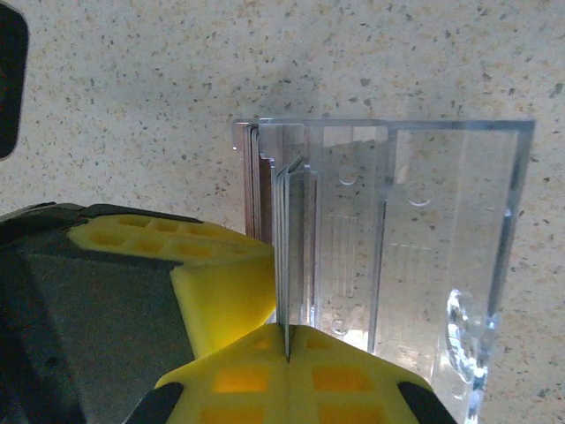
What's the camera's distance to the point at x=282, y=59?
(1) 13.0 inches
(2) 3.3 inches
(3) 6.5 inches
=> 3
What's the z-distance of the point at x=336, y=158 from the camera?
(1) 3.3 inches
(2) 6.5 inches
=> 2
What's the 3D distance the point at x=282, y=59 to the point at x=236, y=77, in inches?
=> 1.0 inches
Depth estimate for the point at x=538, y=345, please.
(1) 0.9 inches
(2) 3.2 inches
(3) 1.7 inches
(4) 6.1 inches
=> 4
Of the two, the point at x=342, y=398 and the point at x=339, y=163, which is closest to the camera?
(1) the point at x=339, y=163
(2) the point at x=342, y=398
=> 2
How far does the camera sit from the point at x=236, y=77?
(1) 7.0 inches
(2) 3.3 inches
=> 1
